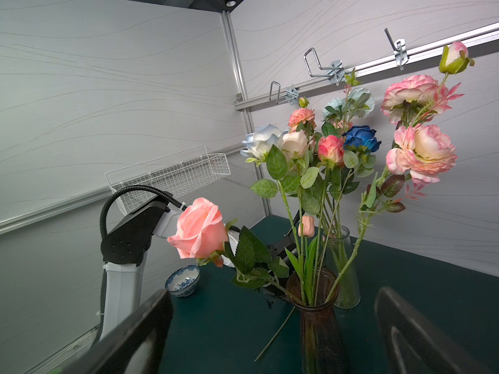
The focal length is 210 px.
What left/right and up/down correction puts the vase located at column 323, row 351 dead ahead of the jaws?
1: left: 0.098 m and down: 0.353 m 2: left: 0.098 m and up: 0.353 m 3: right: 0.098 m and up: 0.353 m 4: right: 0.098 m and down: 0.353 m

4

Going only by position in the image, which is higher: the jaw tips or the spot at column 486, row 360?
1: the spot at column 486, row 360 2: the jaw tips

2

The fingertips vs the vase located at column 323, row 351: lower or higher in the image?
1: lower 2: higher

2

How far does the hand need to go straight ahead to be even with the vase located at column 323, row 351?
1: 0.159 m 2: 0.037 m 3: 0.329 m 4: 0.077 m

1

